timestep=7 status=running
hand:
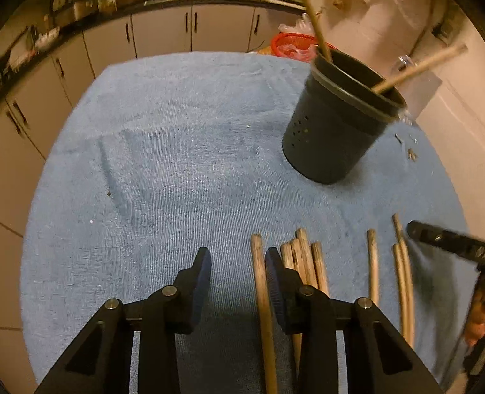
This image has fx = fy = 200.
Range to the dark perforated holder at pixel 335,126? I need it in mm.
120mm.

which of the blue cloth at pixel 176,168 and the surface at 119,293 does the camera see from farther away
The blue cloth at pixel 176,168.

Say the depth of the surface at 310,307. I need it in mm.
66mm.

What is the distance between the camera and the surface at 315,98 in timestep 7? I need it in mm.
118mm.

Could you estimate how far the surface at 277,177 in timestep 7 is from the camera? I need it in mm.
166mm.

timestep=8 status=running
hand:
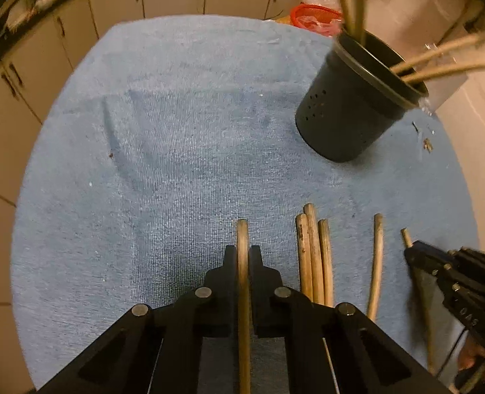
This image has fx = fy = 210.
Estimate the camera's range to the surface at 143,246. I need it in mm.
119mm.

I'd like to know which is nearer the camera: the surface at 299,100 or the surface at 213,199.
The surface at 213,199.

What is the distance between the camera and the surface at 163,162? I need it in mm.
141mm.

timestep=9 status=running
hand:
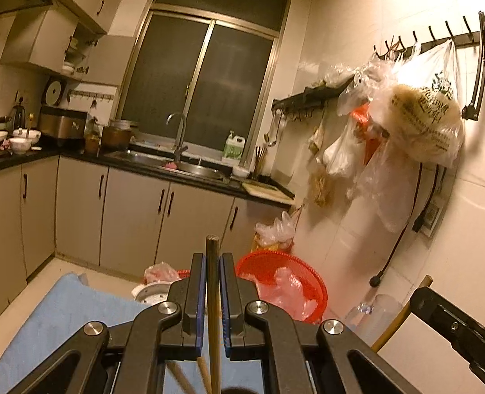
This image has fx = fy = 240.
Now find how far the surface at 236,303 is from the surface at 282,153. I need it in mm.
1642mm.

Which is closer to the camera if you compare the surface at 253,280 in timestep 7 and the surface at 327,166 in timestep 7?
The surface at 253,280 in timestep 7.

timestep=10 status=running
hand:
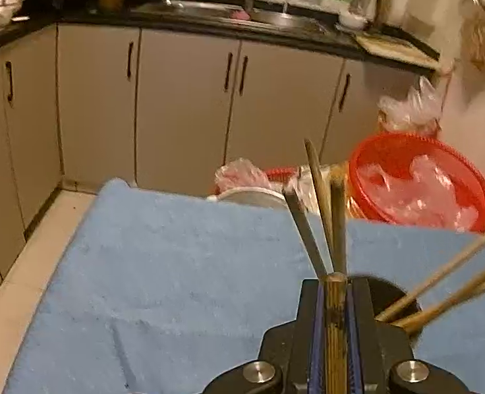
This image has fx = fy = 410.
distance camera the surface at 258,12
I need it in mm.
1568mm.

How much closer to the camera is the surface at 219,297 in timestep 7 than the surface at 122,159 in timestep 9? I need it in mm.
1128mm.

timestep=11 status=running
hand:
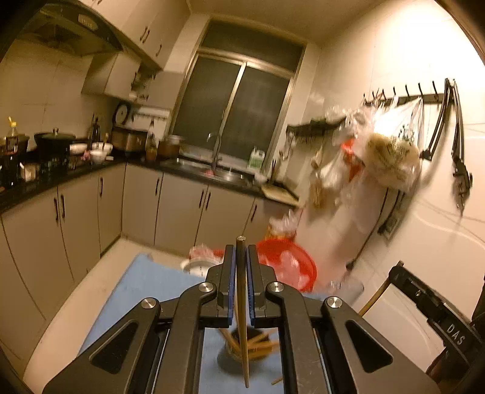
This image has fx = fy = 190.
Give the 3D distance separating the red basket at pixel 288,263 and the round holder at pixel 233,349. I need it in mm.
613mm.

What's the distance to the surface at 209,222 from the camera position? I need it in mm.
1477mm.

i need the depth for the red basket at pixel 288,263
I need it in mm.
799mm.

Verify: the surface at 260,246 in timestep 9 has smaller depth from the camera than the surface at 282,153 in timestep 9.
Yep.

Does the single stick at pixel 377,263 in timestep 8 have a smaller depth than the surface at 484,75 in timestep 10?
Yep.

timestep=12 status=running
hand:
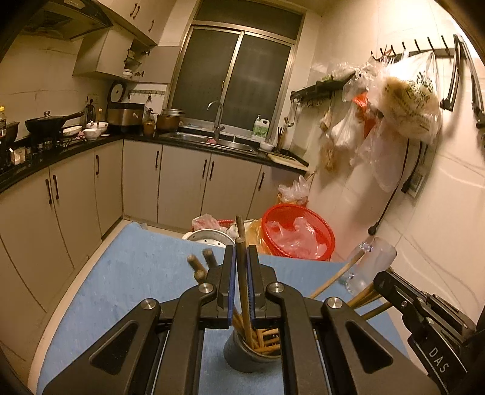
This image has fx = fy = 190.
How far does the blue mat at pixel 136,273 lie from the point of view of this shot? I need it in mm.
301mm.

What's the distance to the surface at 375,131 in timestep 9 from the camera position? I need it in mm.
635mm.

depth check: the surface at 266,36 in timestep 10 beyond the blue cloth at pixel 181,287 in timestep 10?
Yep.

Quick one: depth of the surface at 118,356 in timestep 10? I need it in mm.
340mm.

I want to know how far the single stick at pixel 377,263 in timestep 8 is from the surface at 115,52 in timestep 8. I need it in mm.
368mm.

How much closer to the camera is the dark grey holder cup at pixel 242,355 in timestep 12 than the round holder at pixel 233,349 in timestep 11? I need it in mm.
62mm.

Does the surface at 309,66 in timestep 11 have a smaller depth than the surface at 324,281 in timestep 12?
Nope.

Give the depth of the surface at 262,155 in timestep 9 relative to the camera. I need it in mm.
1811mm.

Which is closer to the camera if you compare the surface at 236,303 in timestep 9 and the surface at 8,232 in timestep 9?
The surface at 236,303 in timestep 9.

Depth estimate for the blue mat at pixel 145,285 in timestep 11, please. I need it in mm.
403mm.

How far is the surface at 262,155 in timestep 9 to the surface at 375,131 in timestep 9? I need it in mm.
1209mm.

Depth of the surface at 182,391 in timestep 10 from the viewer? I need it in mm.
322mm.

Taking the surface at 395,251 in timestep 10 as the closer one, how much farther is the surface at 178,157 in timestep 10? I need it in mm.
1084mm.

